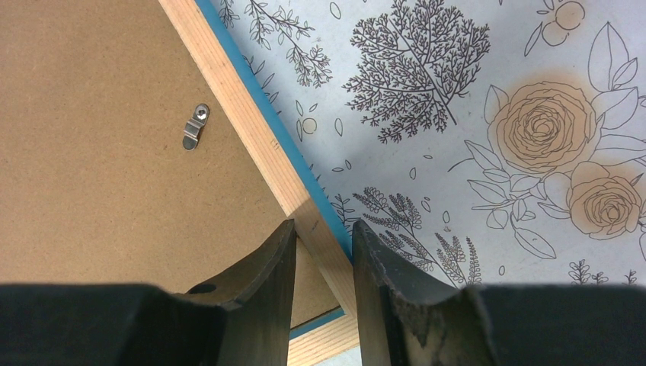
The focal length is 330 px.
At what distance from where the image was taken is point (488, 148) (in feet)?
0.465

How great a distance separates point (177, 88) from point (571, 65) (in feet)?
0.563

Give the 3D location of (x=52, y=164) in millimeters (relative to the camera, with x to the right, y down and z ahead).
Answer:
(-147, -12, 175)

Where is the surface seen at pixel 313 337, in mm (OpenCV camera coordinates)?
(-6, 72, 156)

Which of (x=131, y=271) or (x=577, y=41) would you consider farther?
(x=131, y=271)

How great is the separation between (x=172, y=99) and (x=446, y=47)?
0.127 meters

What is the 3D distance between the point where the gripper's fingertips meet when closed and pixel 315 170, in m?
0.028

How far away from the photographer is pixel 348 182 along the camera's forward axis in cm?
15.6

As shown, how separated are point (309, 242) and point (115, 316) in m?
0.117

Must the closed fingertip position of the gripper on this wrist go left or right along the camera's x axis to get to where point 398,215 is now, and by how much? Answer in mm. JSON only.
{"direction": "right", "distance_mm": 35}

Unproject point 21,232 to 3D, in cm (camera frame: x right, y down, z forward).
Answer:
(-17.4, 2.6, 18.7)

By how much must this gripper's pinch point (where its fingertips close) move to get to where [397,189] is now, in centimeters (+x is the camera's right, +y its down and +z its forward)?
(3.4, -1.7, 0.3)

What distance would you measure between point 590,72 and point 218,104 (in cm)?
15.8

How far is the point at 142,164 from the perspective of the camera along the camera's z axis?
0.165 m

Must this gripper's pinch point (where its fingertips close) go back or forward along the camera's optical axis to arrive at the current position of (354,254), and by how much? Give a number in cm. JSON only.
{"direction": "back", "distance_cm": 2.3}

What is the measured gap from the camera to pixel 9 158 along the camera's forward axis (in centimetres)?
18.0

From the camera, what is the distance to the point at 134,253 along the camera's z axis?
174 mm

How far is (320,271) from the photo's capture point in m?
0.149

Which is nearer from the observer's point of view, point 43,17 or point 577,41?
point 577,41

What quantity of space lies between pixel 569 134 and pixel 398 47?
0.080 m

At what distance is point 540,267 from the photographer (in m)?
0.144

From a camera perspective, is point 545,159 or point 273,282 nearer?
point 273,282

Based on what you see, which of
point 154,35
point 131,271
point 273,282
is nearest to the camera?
point 273,282

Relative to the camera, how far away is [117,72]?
0.526ft

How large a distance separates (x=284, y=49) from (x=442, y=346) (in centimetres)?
14.5

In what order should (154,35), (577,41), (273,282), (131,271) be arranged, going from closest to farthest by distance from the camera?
(273,282), (577,41), (154,35), (131,271)

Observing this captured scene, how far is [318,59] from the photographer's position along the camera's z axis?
15.1 cm
